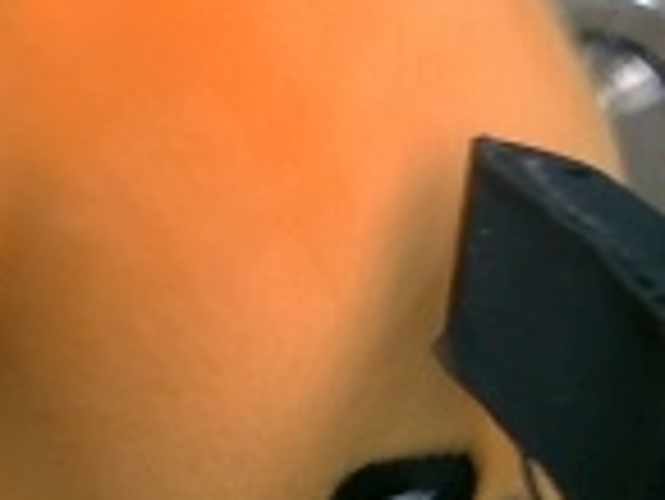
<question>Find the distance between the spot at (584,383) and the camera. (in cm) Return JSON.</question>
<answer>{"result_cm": 8.9}</answer>
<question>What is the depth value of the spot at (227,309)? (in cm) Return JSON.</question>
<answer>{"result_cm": 14.0}</answer>
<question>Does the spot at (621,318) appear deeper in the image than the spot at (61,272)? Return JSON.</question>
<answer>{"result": false}</answer>
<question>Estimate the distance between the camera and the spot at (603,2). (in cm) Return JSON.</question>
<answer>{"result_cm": 25.9}</answer>
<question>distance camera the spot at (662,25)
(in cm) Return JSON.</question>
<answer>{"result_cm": 25.9}</answer>
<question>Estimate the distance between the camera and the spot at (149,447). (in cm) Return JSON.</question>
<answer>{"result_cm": 14.2}</answer>
